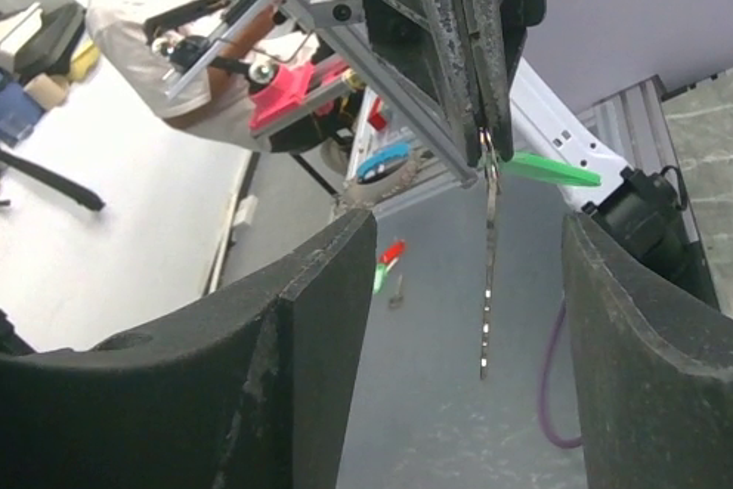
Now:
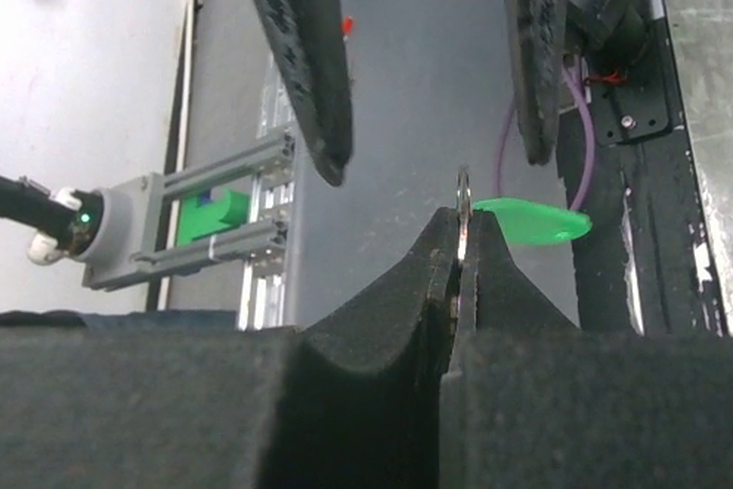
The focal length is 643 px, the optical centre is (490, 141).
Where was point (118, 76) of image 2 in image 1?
[142, 305]
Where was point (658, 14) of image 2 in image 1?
[693, 238]
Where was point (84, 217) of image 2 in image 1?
hidden
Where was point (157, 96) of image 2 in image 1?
hidden
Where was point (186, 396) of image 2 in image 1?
on the gripper
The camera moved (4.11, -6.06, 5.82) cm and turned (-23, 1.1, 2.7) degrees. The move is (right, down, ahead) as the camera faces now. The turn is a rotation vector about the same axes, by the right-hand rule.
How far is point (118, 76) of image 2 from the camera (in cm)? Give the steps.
Match in image 1: (142, 305)
Lens distortion: small
Corrected for the turn = (142, 305) rotated by (23, -1.1, -2.7) degrees = (137, 59)
Shift in x = 137 - 118 = 19 px
Pixels from centre = 137 - 490 = -353 px
Depth = (focal length × move right - pixels from centre × move ahead) / shift = (643 × 4.11 - (-353) × 5.82) / 19 = (2642.73 - (-2054.46)) / 19 = 4697.19 / 19 = 247.2 cm
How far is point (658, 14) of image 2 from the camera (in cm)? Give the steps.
Match in image 1: (693, 238)
Lens distortion: small
Corrected for the turn = (693, 238) rotated by (23, -1.1, -2.7) degrees = (682, -34)
Shift in y = -34 - 14 = -48 px
Pixels from centre = -34 - 141 = -175 px
Depth = (focal length × move down - pixels from centre × move ahead) / shift = (643 × (-6.06) - (-175) × 5.82) / (-48) = (-3896.58 - (-1018.5)) / (-48) = -2878.08 / (-48) = 60.0 cm
